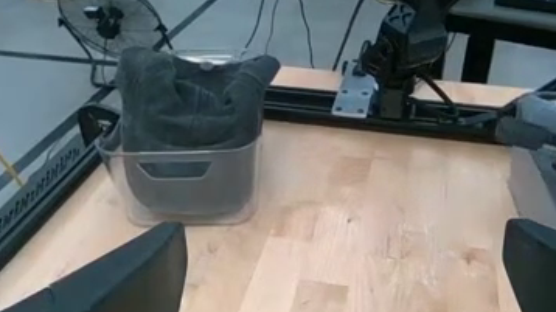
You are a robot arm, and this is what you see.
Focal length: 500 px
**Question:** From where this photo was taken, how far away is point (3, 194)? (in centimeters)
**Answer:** It's 204.2 centimeters away.

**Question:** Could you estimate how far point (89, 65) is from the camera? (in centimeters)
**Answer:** Estimated at 303.2 centimeters.

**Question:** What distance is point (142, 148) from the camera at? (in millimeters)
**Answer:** Depth: 556 millimeters.

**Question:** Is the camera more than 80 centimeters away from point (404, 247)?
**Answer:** No

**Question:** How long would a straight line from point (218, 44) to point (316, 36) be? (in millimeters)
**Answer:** 623 millimeters

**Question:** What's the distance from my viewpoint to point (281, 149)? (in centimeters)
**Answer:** Approximately 68.3 centimeters.

